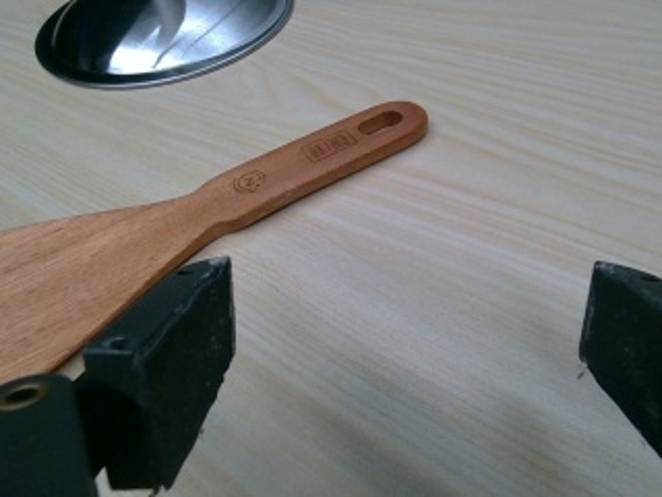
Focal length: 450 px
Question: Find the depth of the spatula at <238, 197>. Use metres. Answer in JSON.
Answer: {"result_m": 0.168}

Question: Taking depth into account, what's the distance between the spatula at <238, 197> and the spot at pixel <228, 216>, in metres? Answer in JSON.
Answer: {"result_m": 0.009}

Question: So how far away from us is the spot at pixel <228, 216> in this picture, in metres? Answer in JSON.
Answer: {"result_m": 0.164}

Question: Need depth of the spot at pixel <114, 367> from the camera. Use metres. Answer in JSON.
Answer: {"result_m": 0.063}

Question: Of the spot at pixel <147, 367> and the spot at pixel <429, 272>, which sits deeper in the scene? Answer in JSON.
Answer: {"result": "spot at pixel <429, 272>"}

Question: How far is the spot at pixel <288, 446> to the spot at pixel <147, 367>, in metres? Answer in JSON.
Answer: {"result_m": 0.067}

